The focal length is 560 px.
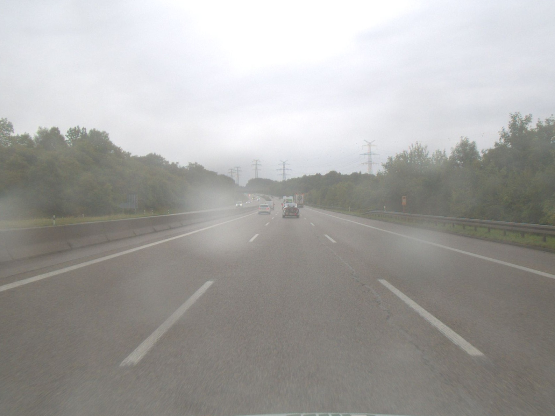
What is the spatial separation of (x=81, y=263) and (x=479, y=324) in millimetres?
10869

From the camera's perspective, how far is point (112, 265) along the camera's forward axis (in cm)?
1442

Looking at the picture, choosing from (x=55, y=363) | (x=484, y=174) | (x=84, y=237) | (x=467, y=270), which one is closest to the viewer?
(x=55, y=363)

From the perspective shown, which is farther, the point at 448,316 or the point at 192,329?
the point at 448,316

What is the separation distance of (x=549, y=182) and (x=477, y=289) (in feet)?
68.1

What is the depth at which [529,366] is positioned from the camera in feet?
17.7

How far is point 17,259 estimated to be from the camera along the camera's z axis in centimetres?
1521

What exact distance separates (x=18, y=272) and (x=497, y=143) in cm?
4018

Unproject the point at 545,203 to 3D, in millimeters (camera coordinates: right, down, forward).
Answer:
(13459, -221, 27811)

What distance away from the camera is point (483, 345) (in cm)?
620

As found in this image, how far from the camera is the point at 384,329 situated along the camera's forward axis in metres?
7.01

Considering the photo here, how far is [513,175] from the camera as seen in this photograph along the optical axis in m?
41.0

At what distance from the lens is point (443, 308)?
844 cm

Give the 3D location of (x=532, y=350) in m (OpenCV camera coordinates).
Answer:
(2.73, 1.46, 5.94)

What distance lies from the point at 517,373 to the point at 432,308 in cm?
331

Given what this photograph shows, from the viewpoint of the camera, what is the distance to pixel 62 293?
9961mm

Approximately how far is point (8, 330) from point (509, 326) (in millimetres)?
6235

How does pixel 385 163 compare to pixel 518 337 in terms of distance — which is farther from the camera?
pixel 385 163

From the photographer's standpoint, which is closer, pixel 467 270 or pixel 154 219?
pixel 467 270

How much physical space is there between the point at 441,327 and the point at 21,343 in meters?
4.98

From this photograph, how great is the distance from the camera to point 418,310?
26.9 feet

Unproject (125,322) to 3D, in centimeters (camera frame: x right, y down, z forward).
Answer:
(-201, 144, 755)

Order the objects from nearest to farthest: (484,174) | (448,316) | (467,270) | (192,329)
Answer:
(192,329) < (448,316) < (467,270) < (484,174)
